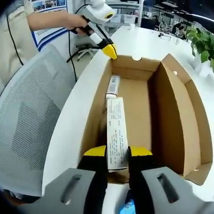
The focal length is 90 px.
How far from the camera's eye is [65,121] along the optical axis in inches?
9.32

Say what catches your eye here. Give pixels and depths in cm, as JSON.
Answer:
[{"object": "label", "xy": [112, 85], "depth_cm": 25.3}, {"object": "long white printed carton", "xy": [117, 133], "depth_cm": 12.2}]

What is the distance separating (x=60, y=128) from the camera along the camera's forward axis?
227 mm

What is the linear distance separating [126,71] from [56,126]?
0.865ft

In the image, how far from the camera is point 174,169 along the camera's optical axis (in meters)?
0.098

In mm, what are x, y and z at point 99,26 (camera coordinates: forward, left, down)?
(205, 31, -240)

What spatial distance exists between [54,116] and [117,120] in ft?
0.795

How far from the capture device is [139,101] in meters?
0.251

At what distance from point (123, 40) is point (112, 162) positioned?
748 millimetres

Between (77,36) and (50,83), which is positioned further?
(77,36)

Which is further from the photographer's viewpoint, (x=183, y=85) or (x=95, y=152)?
(x=183, y=85)

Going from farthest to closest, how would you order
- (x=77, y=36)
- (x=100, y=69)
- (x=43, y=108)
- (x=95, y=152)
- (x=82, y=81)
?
(x=77, y=36) > (x=100, y=69) > (x=82, y=81) > (x=43, y=108) > (x=95, y=152)

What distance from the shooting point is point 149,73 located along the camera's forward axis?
10.42 inches

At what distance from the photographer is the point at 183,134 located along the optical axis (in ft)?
0.356

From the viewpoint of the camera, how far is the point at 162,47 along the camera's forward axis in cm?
50.6

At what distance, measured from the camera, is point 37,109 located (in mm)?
223

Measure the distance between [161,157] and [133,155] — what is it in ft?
0.405

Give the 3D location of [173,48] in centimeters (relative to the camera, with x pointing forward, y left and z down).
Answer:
(52.5, -54.9, -49.8)
